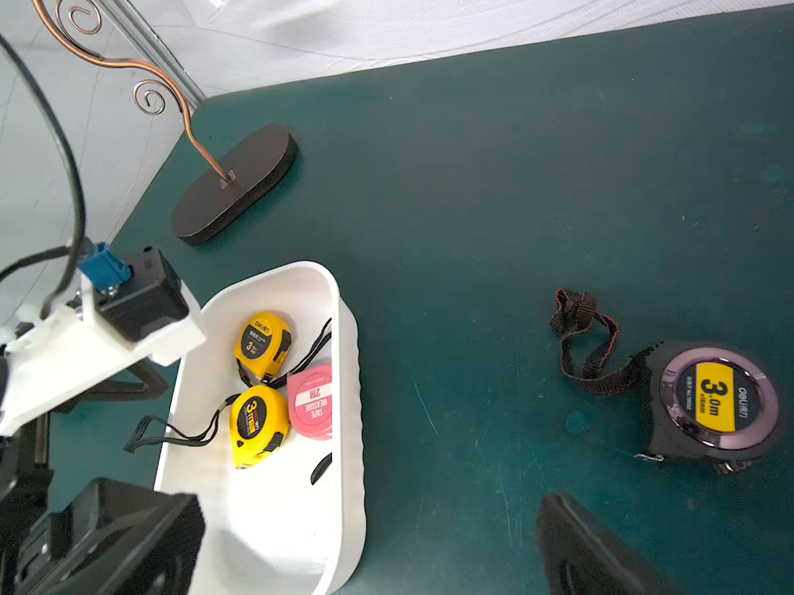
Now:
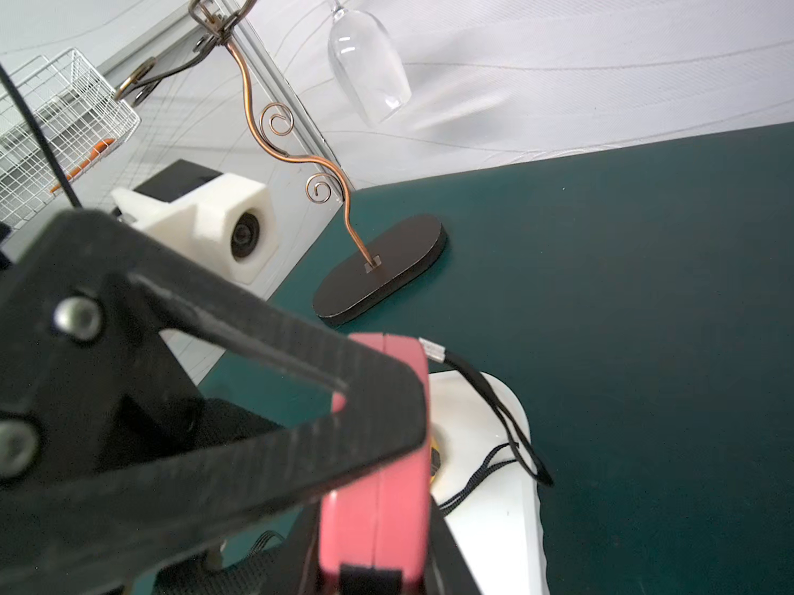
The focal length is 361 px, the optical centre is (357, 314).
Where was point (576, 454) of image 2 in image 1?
[384, 315]
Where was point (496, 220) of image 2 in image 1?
[339, 129]
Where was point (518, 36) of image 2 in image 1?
out of view
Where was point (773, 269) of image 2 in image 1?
[513, 163]
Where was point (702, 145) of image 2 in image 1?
[489, 59]
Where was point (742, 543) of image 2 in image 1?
[468, 348]
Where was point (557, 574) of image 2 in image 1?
[368, 395]
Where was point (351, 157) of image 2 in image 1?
[193, 58]
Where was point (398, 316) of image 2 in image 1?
[257, 229]
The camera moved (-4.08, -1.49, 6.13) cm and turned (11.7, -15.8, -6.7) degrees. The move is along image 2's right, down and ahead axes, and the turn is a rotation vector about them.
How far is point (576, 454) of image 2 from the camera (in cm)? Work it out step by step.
In image 1: (384, 315)
Lens distortion: small, but non-square pixels can throw off triangulation
Depth by eye ≈ 25.5 cm
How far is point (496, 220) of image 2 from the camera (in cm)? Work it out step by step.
In image 1: (339, 129)
Lens distortion: small, but non-square pixels can throw off triangulation
Depth by eye ≈ 47.6 cm
